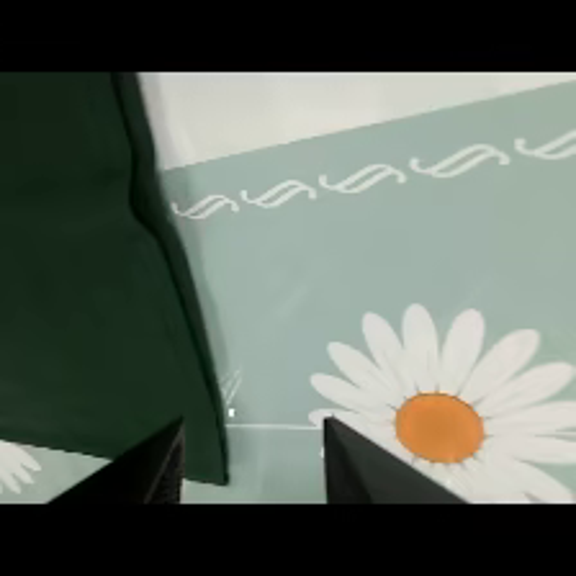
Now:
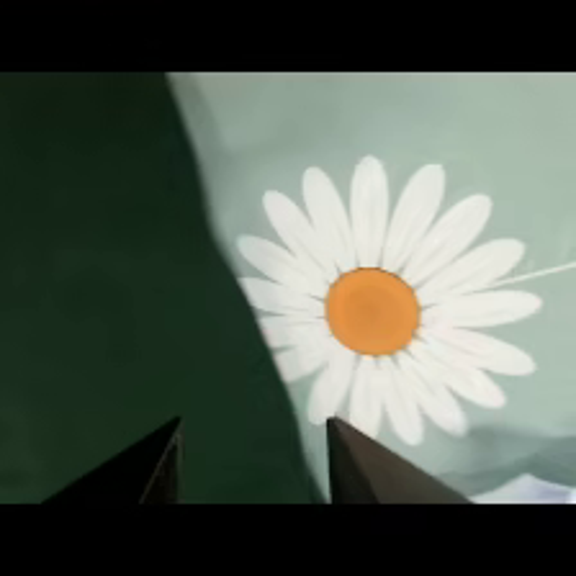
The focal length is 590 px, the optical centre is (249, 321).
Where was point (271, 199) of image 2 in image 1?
[370, 320]
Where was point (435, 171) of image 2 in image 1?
[530, 336]
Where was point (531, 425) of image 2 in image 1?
out of view
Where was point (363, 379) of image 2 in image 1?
hidden
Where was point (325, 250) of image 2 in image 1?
[409, 372]
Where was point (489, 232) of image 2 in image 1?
[565, 394]
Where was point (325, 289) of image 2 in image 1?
[400, 401]
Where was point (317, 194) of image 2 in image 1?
[415, 326]
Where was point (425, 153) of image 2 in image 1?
[525, 320]
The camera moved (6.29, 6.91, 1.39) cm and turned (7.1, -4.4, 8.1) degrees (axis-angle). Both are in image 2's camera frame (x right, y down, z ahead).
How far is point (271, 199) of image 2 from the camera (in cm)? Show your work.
Match in image 1: (370, 320)
Lens distortion: small
With the camera's turn undone = (370, 320) rotated by (-7.1, 4.4, -8.1) degrees = (423, 373)
Disparity in y = 373 - 199 = 174 px
Pixels from centre = 373 - 321 = 52 px
Depth = (focal length * move down - pixels from centre * move ahead) / disparity = (590 * 6.91 - 52 * 1.39) / 174 = (4076.9 - 72.28) / 174 = 4004.62 / 174 = 23.0 cm
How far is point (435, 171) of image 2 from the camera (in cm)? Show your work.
Match in image 1: (530, 336)
Lens distortion: small
With the camera's turn undone = (530, 336) rotated by (-7.1, 4.4, -8.1) degrees = (594, 366)
Disparity in y = 366 - 171 = 195 px
Pixels from centre = 366 - 321 = 45 px
Depth = (focal length * move down - pixels from centre * move ahead) / disparity = (590 * 6.91 - 45 * 1.39) / 195 = (4076.9 - 62.55) / 195 = 4014.35 / 195 = 20.6 cm
